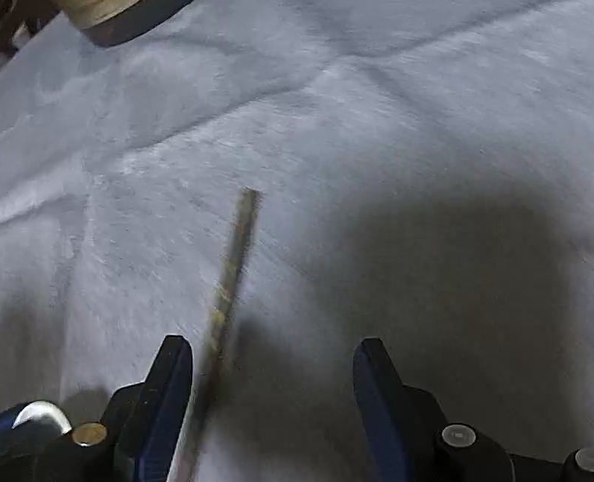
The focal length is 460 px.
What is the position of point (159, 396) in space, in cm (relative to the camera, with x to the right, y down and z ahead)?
(-2.9, 3.4, 9.2)

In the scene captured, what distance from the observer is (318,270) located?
0.523 ft

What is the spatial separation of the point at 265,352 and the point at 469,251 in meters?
0.076

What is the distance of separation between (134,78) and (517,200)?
0.252m

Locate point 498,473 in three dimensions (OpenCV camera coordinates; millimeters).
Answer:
(36, 41, 67)

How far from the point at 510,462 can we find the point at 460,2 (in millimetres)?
205

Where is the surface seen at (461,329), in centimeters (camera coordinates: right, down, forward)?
(5.0, 2.7, 13.0)

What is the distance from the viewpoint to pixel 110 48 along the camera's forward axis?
0.329 meters

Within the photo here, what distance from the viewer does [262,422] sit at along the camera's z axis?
0.462 feet

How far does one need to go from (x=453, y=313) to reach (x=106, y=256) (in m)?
0.159

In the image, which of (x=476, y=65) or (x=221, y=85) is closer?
(x=476, y=65)

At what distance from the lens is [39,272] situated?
22.8 cm

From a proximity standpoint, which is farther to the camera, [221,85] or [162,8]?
[162,8]

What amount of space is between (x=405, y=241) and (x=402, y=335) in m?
0.033

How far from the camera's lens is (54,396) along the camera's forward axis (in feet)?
0.595

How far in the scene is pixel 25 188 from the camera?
0.919 ft

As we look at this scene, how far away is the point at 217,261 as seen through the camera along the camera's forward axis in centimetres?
17.9

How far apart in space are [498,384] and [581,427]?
1.15 inches

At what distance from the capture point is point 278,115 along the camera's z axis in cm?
20.4

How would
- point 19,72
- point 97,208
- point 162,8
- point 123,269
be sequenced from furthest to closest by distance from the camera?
1. point 19,72
2. point 162,8
3. point 97,208
4. point 123,269

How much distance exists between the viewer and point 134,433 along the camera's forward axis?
79 mm

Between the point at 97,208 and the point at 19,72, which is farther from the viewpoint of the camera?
the point at 19,72

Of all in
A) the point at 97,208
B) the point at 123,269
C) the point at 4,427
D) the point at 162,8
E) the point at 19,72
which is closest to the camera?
the point at 4,427
